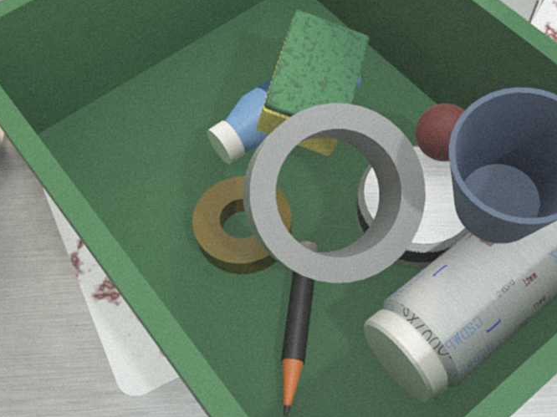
Could you estimate how far pixel (x=74, y=159) is from the camera?
about 534 millimetres
What's the camera depth reading for the marker near (x=296, y=332)?
about 441 millimetres
Which of the cup near (x=521, y=163) or pixel (x=167, y=75) is the shorter distance from the camera?
the cup near (x=521, y=163)
Is the sponge near (x=313, y=73) farther from the camera than pixel (x=184, y=350), or is it the other way around?
the sponge near (x=313, y=73)
